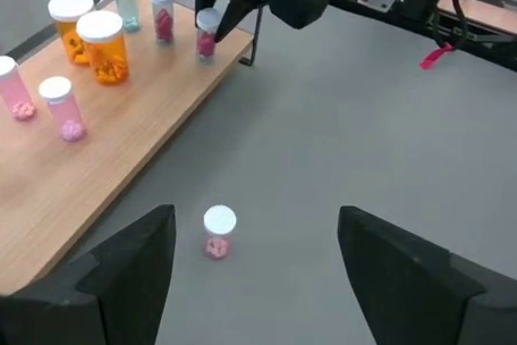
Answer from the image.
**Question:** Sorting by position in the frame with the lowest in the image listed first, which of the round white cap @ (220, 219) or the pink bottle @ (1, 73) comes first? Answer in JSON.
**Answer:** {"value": "the round white cap"}

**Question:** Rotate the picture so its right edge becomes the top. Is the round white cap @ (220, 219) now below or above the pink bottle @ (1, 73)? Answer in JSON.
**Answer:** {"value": "above"}

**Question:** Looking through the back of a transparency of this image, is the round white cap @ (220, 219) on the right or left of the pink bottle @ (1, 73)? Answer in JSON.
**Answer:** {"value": "left"}

